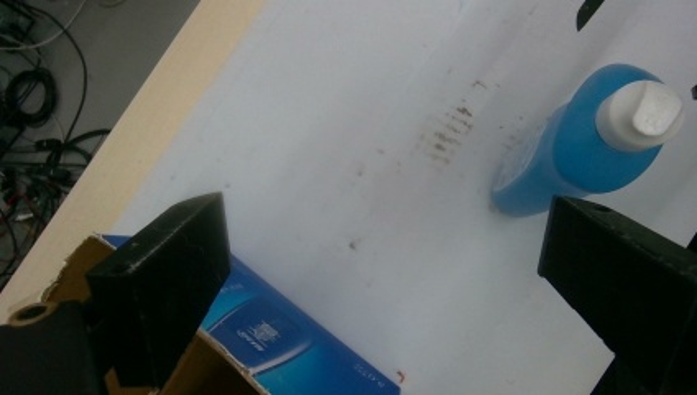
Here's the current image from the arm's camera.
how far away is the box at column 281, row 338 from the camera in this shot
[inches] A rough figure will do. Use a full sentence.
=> The box at column 281, row 338 appears at a camera distance of 11 inches.
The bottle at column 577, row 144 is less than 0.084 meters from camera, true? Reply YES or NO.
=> NO.
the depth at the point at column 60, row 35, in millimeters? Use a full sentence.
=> The point at column 60, row 35 appears at a camera distance of 1282 millimeters.
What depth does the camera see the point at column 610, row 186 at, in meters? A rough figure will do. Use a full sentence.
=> From the viewpoint of this photo, the point at column 610, row 186 is 0.20 meters away.
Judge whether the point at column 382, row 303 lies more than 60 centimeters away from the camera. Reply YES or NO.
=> NO.
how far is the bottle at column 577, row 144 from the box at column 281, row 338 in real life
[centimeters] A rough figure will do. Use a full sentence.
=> Measured point to point, the box at column 281, row 338 and the bottle at column 577, row 144 are 24 centimeters apart.
